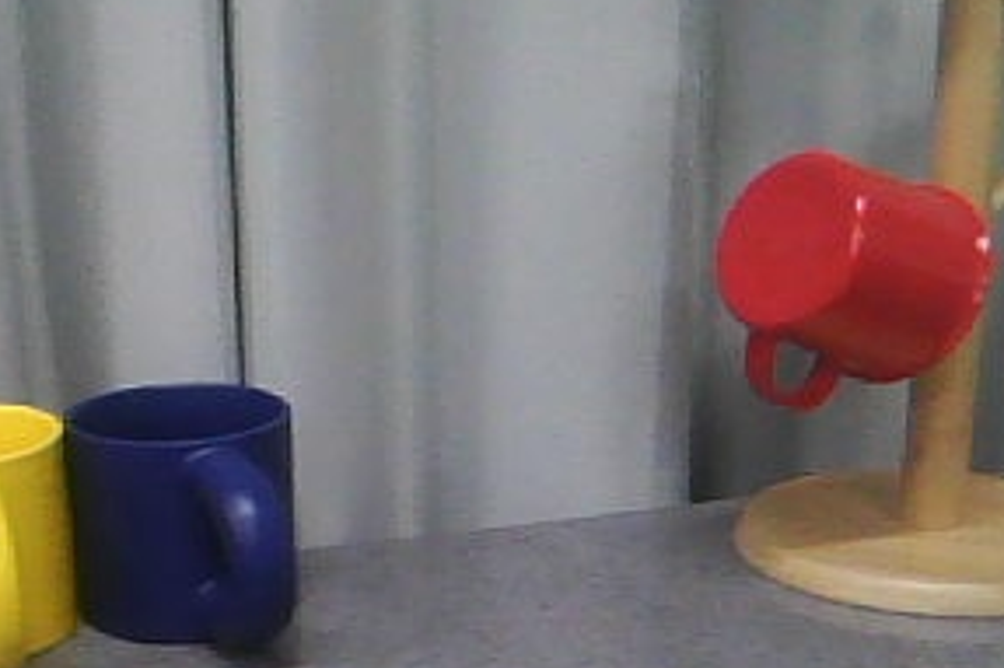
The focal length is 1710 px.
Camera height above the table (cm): 26
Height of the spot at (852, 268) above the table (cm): 13
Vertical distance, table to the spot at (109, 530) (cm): 4
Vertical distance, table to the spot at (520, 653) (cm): 0
